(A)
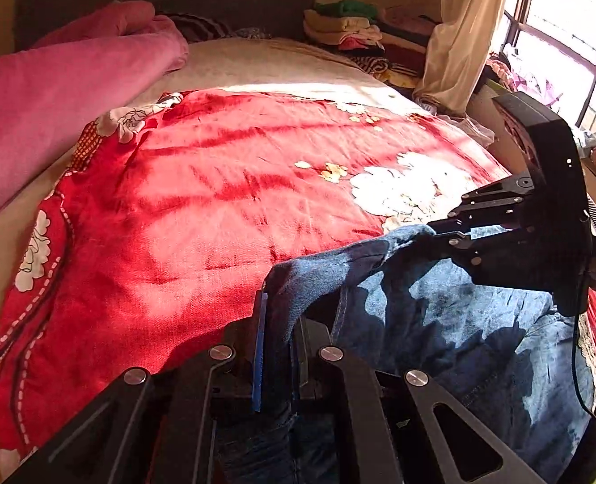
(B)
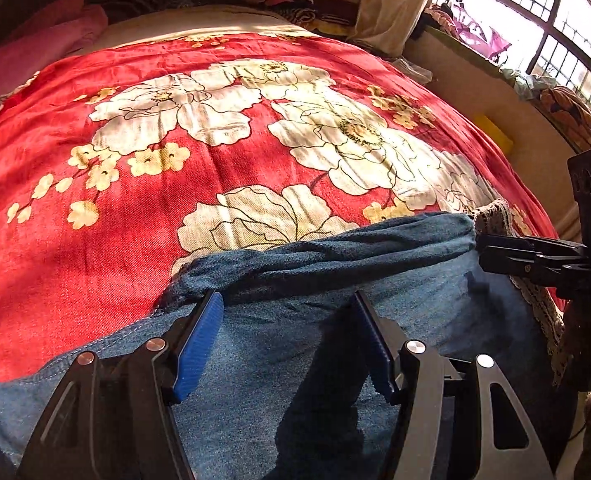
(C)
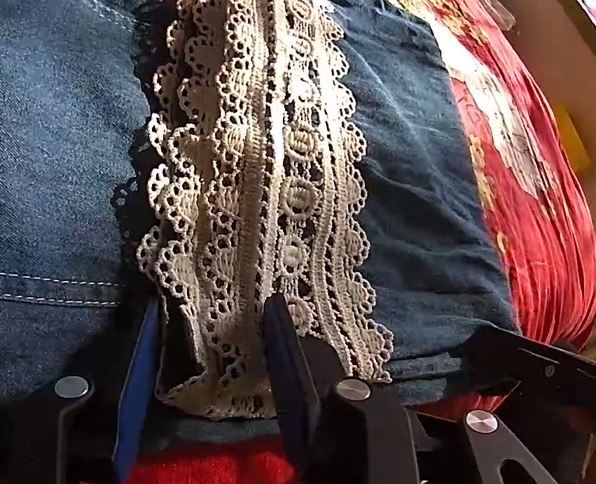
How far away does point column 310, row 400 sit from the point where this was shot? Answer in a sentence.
The range from the camera to point column 310, row 400 is 8.2 cm.
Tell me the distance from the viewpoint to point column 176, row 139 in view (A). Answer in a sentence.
The distance from the camera to point column 176, row 139 in view (A) is 30.9 cm.
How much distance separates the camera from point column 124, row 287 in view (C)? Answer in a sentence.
Looking through the camera, point column 124, row 287 in view (C) is about 10.3 cm away.
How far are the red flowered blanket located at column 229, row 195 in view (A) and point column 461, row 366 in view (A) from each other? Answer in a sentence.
The actual distance between the red flowered blanket located at column 229, row 195 in view (A) and point column 461, row 366 in view (A) is close to 25.1 cm.
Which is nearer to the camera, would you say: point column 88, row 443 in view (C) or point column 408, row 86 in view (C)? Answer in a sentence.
Of point column 408, row 86 in view (C) and point column 88, row 443 in view (C), the one nearer the lens is point column 88, row 443 in view (C).
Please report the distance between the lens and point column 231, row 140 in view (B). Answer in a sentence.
Point column 231, row 140 in view (B) appears at a camera distance of 16.8 cm.
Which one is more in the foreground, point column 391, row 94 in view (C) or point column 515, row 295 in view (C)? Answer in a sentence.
Of point column 515, row 295 in view (C) and point column 391, row 94 in view (C), the one nearer the lens is point column 391, row 94 in view (C).
